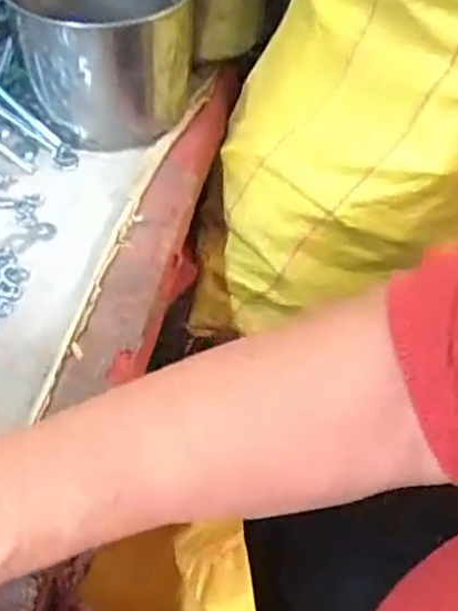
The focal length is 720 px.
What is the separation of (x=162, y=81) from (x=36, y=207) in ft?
0.41

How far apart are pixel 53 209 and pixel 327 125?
202mm

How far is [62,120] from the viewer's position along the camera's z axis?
1.733 feet

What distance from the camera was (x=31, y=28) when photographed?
477 mm

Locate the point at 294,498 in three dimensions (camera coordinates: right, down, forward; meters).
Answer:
(0.029, 0.086, 0.312)

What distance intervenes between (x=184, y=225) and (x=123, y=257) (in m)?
0.06

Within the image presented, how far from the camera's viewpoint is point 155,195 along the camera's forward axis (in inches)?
19.82

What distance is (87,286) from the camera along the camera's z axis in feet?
1.43

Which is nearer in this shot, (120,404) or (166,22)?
(120,404)

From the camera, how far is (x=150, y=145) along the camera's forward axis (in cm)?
53.8

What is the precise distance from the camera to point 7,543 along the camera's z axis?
25.7cm

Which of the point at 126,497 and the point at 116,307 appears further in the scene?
the point at 116,307

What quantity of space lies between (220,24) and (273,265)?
191 millimetres

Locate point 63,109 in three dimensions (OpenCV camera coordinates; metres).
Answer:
(-0.117, -0.136, 0.522)

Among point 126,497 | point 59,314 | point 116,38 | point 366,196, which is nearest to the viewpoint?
point 126,497

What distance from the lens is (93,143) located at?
53.2cm

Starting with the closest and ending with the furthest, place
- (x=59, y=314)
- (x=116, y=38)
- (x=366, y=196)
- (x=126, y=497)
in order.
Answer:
(x=126, y=497) → (x=59, y=314) → (x=116, y=38) → (x=366, y=196)

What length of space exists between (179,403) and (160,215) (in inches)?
8.64

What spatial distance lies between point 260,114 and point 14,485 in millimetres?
375

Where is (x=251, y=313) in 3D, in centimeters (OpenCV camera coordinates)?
(1.8, 0.8, 60.1)

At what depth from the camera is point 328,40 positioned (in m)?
0.52

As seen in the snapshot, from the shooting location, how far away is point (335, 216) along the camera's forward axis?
21.81 inches

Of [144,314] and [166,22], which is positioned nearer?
[144,314]
